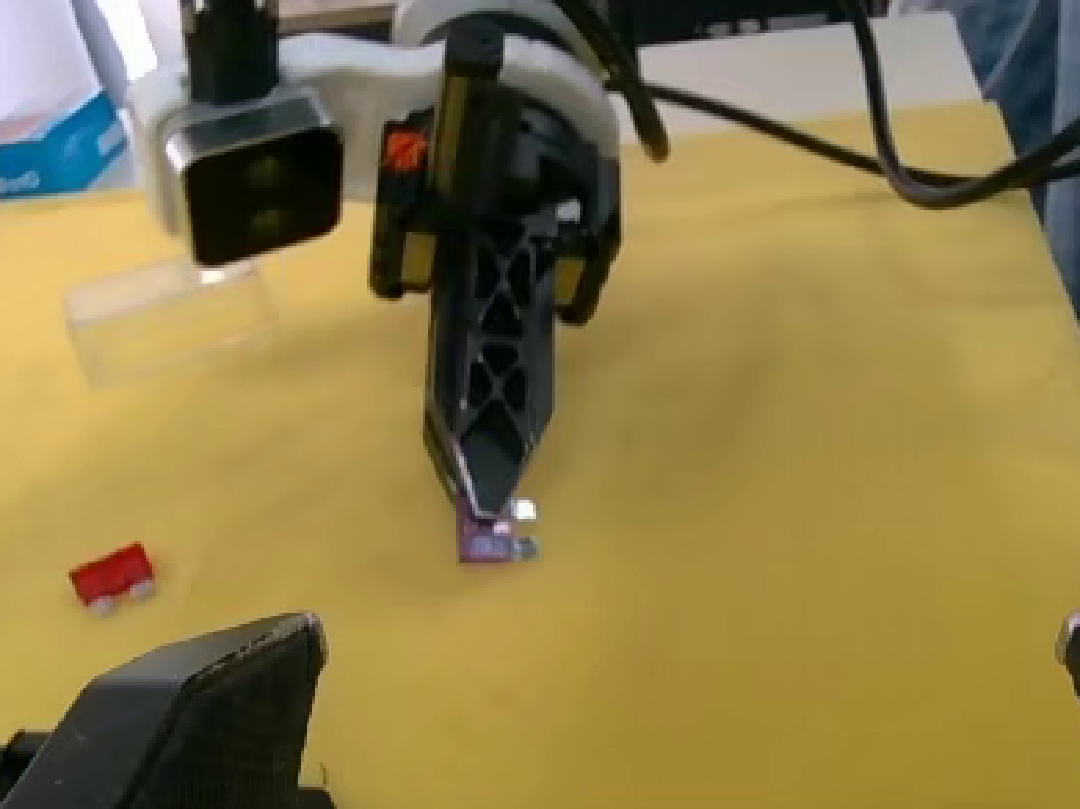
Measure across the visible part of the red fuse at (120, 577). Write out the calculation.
Real span ≈ 1.8 cm
Endpoints: (79, 594), (151, 566)
Span in the image = √((151 - 79)² + (594 - 566)²) = 77 px
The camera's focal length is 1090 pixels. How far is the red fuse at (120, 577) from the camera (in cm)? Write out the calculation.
Depth = focal length × real span / span in the image = 1090 × 1.8 / 77 = 25.5 cm
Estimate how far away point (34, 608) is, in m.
0.27
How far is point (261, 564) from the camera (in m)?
0.27
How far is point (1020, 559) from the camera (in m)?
0.23
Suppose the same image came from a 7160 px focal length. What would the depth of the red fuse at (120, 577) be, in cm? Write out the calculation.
Depth = focal length × real span / span in the image = 7160 × 1.8 / 77 = 167.4 cm
